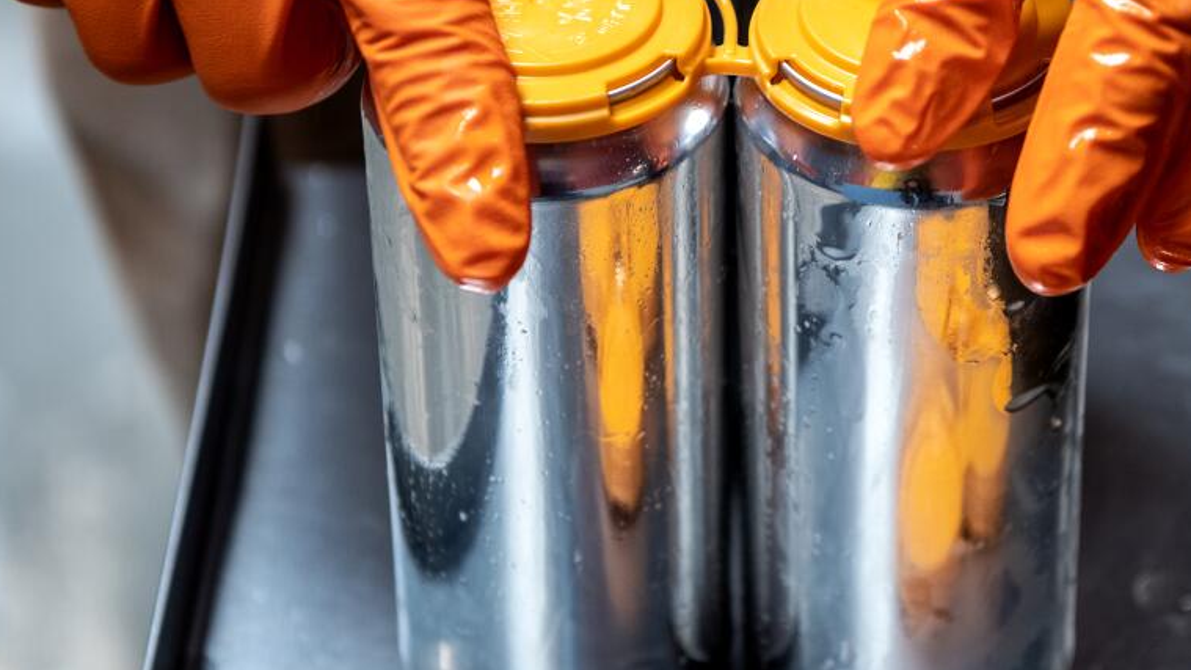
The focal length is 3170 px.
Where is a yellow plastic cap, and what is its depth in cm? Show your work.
Location: (837, 35)
Edge pixels: (755, 40), (1044, 66)
Apparent size = √((1044 - 755)² + (66 - 40)²) = 290 px
True size ≈ 5.5 cm
Depth = focal length × true size / apparent size = 3170 × 5.5 / 290 = 60.1 cm
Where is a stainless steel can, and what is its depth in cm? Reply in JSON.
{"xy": [899, 430], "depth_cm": 61.0}
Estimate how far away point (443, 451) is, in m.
0.62
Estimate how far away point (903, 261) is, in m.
0.59
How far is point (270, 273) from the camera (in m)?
0.77
